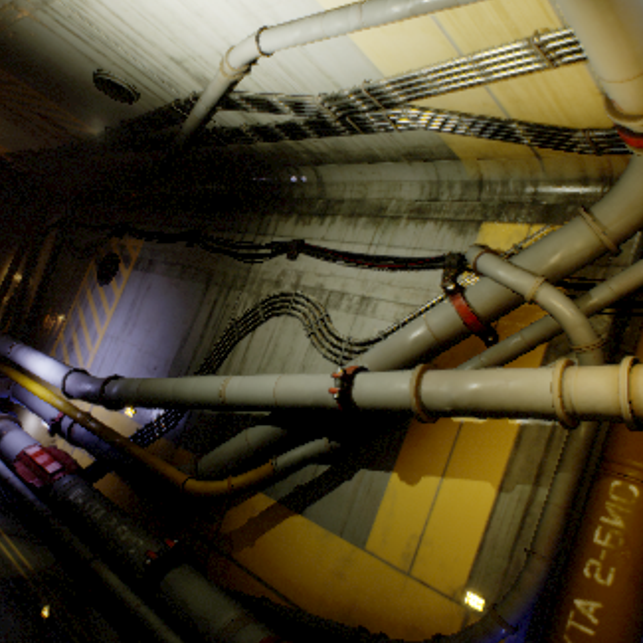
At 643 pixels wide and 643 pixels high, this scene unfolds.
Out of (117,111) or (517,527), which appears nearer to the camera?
(517,527)

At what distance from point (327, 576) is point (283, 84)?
6407mm

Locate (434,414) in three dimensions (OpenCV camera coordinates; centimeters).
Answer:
(114, 98, 696)

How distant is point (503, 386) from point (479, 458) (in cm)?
151

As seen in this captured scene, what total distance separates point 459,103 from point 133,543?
7.19m

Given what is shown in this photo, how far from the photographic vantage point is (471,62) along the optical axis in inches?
254

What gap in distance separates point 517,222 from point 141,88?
20.0 ft

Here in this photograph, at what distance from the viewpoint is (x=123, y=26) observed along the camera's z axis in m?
8.20

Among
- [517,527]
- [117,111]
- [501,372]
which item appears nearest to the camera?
[501,372]

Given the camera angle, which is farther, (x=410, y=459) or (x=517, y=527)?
(x=410, y=459)

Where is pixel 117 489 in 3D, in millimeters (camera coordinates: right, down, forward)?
(-3818, 3125, 11375)

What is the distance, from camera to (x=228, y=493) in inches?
336

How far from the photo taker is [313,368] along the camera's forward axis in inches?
377

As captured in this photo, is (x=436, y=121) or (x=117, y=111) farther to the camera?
(x=117, y=111)

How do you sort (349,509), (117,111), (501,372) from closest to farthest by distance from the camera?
(501,372) → (349,509) → (117,111)

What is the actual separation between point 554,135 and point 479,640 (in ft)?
17.5

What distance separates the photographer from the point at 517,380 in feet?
20.9

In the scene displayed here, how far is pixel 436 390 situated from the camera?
6.83 meters

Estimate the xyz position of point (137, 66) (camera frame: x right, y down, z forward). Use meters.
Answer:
(-2.80, -3.85, 9.20)

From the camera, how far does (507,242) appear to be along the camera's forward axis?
8411 mm

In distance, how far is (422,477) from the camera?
26.0ft

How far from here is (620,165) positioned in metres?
7.63

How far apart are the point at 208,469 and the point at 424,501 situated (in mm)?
3130
